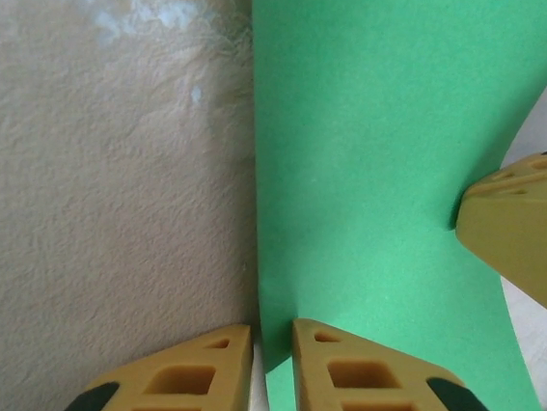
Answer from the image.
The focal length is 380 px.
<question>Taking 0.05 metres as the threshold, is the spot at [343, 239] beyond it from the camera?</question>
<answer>Yes.</answer>
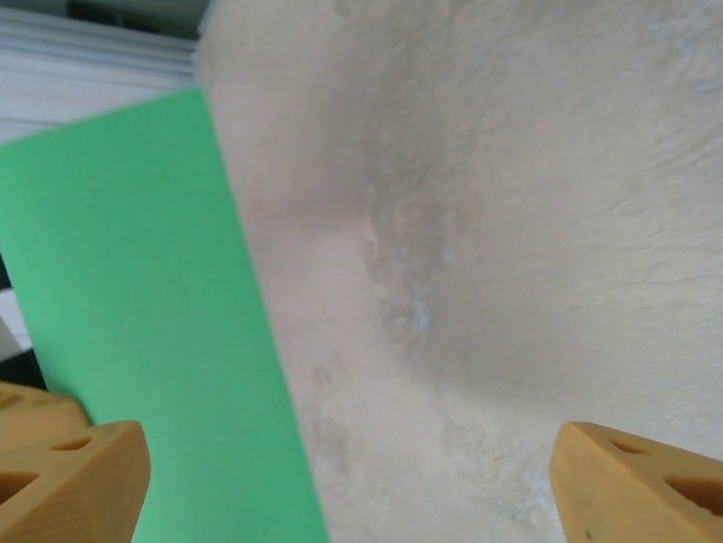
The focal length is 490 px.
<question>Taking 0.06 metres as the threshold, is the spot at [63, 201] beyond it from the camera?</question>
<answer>Yes.</answer>
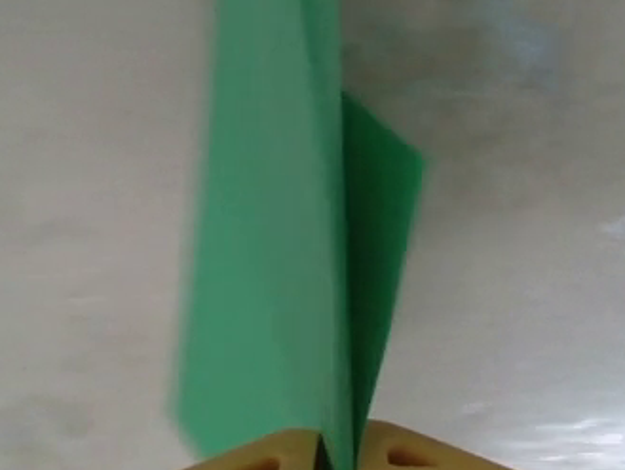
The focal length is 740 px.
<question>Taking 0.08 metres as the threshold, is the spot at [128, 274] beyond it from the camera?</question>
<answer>Yes.</answer>
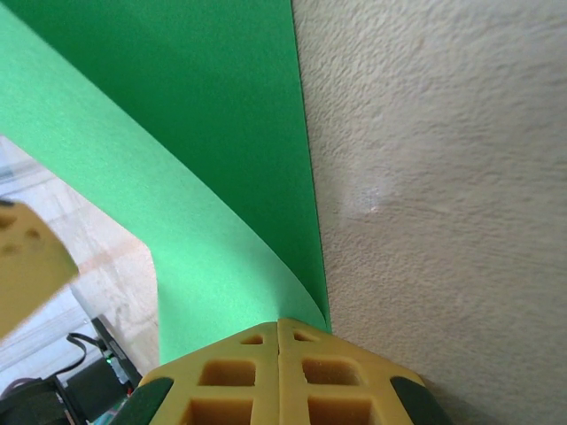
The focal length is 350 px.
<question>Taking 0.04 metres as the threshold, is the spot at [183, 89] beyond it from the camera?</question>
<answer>Yes.</answer>
